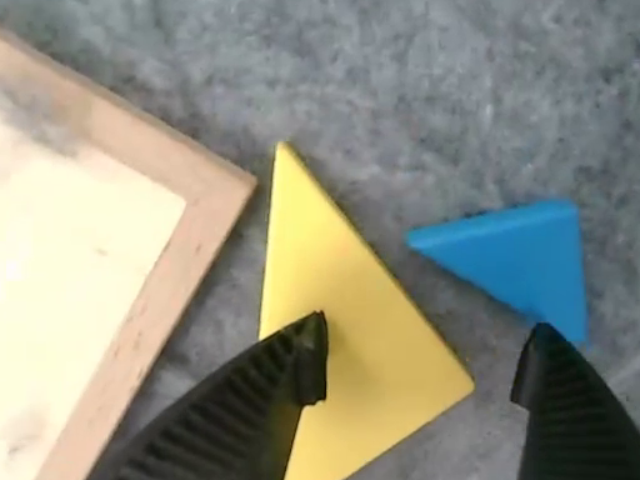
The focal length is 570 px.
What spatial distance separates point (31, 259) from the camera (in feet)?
1.150

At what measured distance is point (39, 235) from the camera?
0.346 m

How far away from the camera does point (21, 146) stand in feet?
1.082

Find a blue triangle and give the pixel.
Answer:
[515, 260]

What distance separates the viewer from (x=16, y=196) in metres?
0.340

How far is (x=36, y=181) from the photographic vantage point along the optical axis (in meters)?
0.337

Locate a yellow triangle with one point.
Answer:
[346,368]

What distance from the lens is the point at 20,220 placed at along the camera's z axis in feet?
1.129

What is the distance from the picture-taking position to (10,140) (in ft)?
1.078

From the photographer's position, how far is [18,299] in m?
0.358
